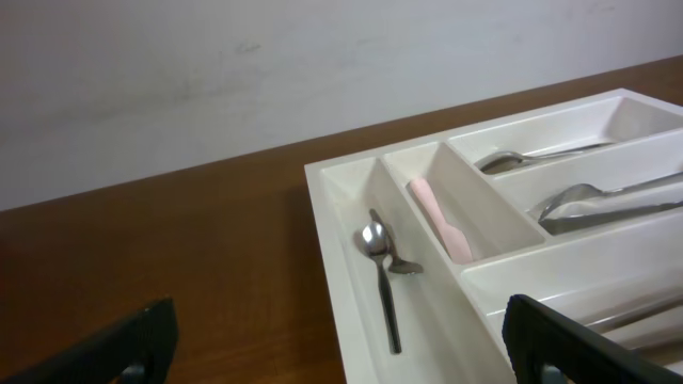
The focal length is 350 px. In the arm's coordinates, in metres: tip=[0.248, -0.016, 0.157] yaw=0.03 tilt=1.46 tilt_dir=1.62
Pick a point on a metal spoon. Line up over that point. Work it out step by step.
Metal spoon: at (580, 192)
Where the gripper would land: below the picture
Gap right in the picture ≈ 0.224 m
Gap up in the picture ≈ 0.240 m
Picture right, in the arm's axes = (cos(yaw), sin(yaw)) = (cos(0.03), sin(0.03)) = (1.000, 0.030)
Picture up, in the arm's axes = (-sin(yaw), cos(yaw)) = (-0.030, 1.000)
Move = gap right · picture right + gap up · picture up = 0.224 · (1.000, 0.030) + 0.240 · (-0.030, 1.000) = (0.217, 0.247) m
Goal = tip + move = (0.248, -0.016) + (0.217, 0.247) = (0.465, 0.231) m
Distance to move = √(0.217² + 0.247²) = 0.329 m
Lined up before the move (within 0.02 m)? 0.329 ≥ 0.02, so no
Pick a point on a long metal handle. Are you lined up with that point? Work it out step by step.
Long metal handle: at (385, 288)
Where the gripper would land: below the picture
Gap right in the picture ≈ 0.012 m
Gap up in the picture ≈ 0.156 m
Picture right, in the arm's axes = (cos(yaw), sin(yaw)) = (cos(0.03), sin(0.03)) = (1.000, 0.030)
Picture up, in the arm's axes = (-sin(yaw), cos(yaw)) = (-0.030, 1.000)
Move = gap right · picture right + gap up · picture up = 0.012 · (1.000, 0.030) + 0.156 · (-0.030, 1.000) = (0.007, 0.156) m
Goal = tip + move = (0.248, -0.016) + (0.007, 0.156) = (0.255, 0.140) m
Distance to move = √(0.007² + 0.156²) = 0.156 m
Lined up (within 0.02 m)? 0.156 ≥ 0.02, so no
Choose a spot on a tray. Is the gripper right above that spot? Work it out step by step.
Tray: at (587, 270)
Where the gripper would land: below the picture
Gap right in the picture ≈ 0.172 m
Gap up in the picture ≈ 0.136 m
Picture right, in the arm's axes = (cos(yaw), sin(yaw)) = (cos(0.03), sin(0.03)) = (1.000, 0.030)
Picture up, in the arm's axes = (-sin(yaw), cos(yaw)) = (-0.030, 1.000)
Move = gap right · picture right + gap up · picture up = 0.172 · (1.000, 0.030) + 0.136 · (-0.030, 1.000) = (0.168, 0.141) m
Goal = tip + move = (0.248, -0.016) + (0.168, 0.141) = (0.416, 0.125) m
Distance to move = √(0.168² + 0.141²) = 0.219 m
Lined up (within 0.02 m)? 0.219 ≥ 0.02, so no
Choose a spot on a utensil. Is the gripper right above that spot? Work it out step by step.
Utensil: at (376, 240)
Where the gripper would land: below the picture
Gap right in the picture ≈ 0.009 m
Gap up in the picture ≈ 0.203 m
Picture right, in the arm's axes = (cos(yaw), sin(yaw)) = (cos(0.03), sin(0.03)) = (1.000, 0.030)
Picture up, in the arm's axes = (-sin(yaw), cos(yaw)) = (-0.030, 1.000)
Move = gap right · picture right + gap up · picture up = 0.009 · (1.000, 0.030) + 0.203 · (-0.030, 1.000) = (0.003, 0.203) m
Goal = tip + move = (0.248, -0.016) + (0.003, 0.203) = (0.251, 0.187) m
Distance to move = √(0.003² + 0.203²) = 0.203 m
Lined up (within 0.02 m)? 0.203 ≥ 0.02, so no
